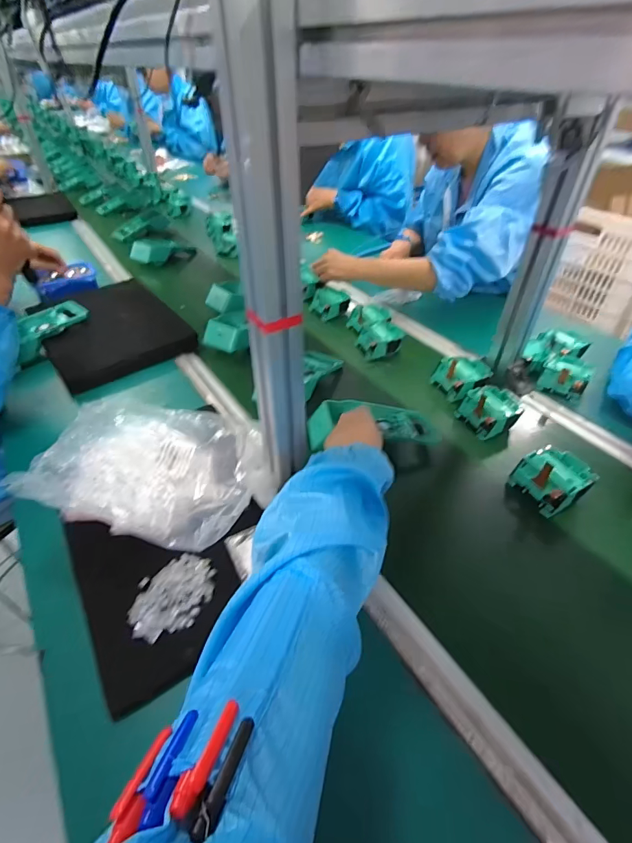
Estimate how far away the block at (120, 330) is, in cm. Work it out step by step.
Edges: (46, 356), (171, 309)
True size ≈ 27.4 cm
Apparent size = √((171 - 46)² + (356 - 309)²) = 134 px
Focal length ≈ 410 px
Depth = focal length × true size / apparent size = 410 × 27.4 / 134 = 83.8 cm
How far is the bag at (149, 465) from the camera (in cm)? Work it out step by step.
Edges: (6, 476), (224, 536)
True size ≈ 29.6 cm
Apparent size = √((224 - 6)² + (536 - 476)²) = 226 px
Depth = focal length × true size / apparent size = 410 × 29.6 / 226 = 53.7 cm
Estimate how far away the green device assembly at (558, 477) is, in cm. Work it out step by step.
Edges: (524, 456), (576, 501)
True size ≈ 9.2 cm
Apparent size = √((576 - 524)² + (501 - 456)²) = 69 px
Depth = focal length × true size / apparent size = 410 × 9.2 / 69 = 54.7 cm
